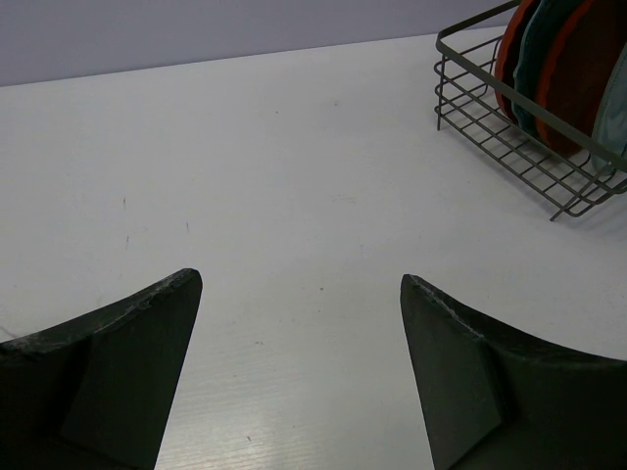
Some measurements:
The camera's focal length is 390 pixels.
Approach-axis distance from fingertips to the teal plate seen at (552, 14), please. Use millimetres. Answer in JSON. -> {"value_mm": 321}
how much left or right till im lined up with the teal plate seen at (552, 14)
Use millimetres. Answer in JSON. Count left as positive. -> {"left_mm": -234}
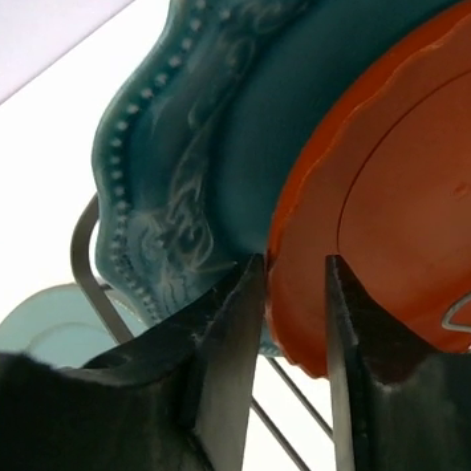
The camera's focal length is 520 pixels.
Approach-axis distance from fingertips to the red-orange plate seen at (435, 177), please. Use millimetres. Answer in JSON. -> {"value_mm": 37}
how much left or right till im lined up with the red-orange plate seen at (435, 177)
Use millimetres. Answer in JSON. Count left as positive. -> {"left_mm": -46}
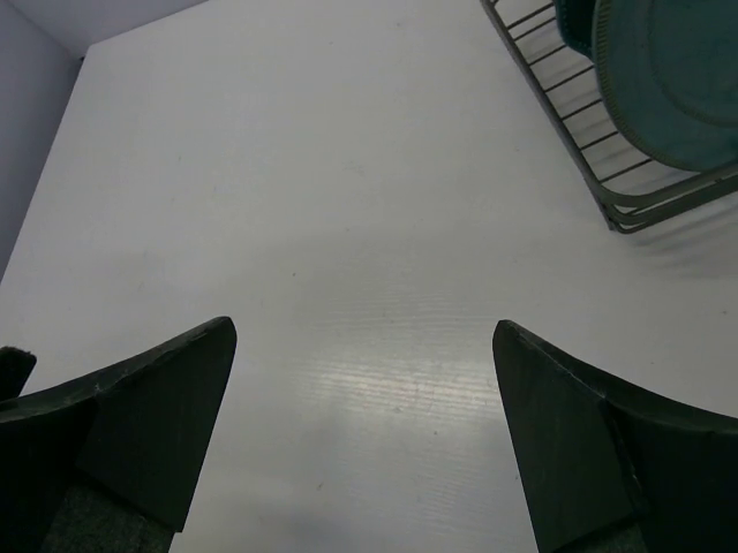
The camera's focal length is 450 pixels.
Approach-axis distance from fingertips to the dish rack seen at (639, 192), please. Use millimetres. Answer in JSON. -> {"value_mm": 164}
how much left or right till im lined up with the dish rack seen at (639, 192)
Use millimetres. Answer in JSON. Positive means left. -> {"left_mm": -186}
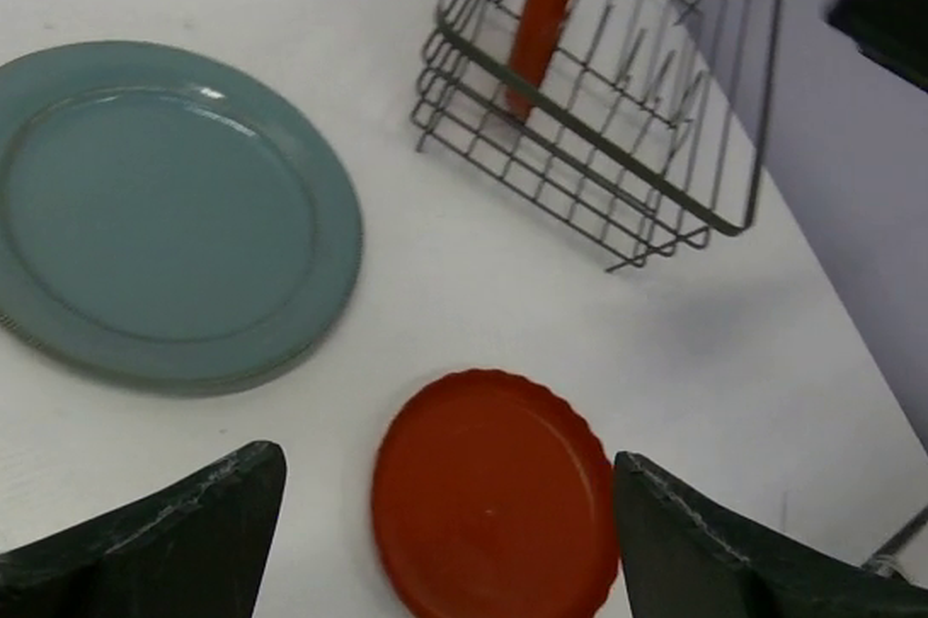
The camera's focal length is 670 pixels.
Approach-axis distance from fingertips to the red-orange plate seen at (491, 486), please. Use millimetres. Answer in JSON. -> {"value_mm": 137}
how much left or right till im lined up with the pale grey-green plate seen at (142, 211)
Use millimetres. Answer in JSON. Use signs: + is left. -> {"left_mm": 180}
